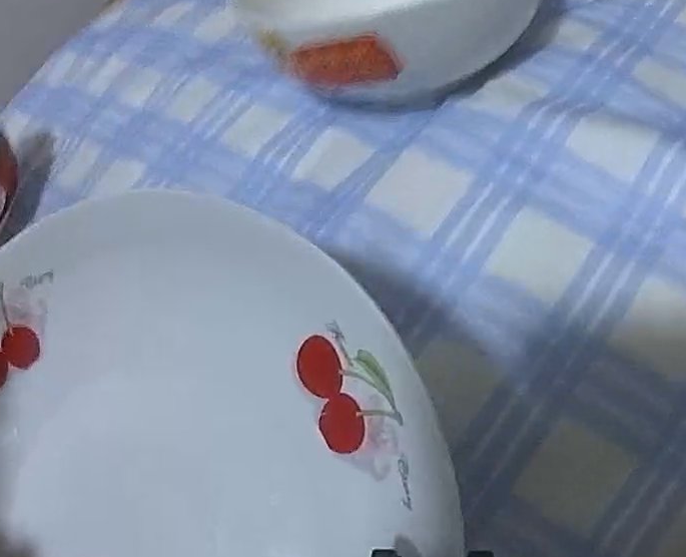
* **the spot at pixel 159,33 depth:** 14.4 inches
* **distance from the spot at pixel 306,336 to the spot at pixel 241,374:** 0.9 inches
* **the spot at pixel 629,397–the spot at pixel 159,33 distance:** 13.5 inches
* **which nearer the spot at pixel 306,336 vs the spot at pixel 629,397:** the spot at pixel 306,336
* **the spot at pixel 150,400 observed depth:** 6.5 inches
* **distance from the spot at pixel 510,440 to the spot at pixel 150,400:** 4.2 inches
